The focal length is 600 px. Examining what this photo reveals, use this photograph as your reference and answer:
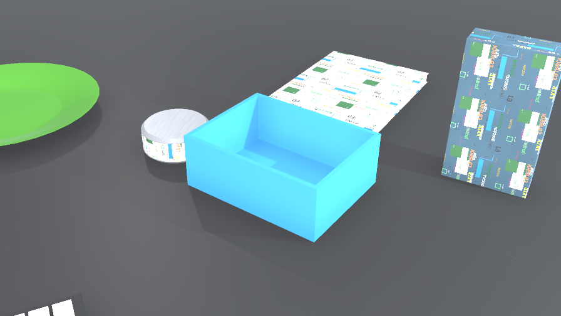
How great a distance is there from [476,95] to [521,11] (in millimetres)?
693

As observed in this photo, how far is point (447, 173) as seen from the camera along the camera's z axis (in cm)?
71.1

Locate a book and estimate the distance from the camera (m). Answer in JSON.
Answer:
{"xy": [354, 89], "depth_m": 0.876}

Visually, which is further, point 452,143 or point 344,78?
point 344,78

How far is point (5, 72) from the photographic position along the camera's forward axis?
90.9 cm

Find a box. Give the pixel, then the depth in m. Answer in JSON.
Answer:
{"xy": [501, 110], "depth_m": 0.643}

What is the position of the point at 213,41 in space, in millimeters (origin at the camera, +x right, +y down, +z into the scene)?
(-120, -210, 1076)

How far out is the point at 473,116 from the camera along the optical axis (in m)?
0.662

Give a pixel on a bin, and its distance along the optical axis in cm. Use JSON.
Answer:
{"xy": [286, 151], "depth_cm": 75.3}

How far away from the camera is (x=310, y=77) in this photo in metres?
0.912

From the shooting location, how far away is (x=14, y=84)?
2.942ft

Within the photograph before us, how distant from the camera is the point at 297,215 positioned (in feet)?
1.991

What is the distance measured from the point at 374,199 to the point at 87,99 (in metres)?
0.428

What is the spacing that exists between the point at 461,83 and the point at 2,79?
66.5 centimetres

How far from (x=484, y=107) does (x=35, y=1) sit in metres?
0.989

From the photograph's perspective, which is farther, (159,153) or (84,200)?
(159,153)

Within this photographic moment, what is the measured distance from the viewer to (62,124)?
77.1 centimetres

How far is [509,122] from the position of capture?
645mm

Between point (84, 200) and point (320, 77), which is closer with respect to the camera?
point (84, 200)

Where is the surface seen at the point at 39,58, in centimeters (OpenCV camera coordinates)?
(-40.3, -16.6, 99.9)

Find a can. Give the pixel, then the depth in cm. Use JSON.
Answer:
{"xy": [169, 133], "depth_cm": 72.3}
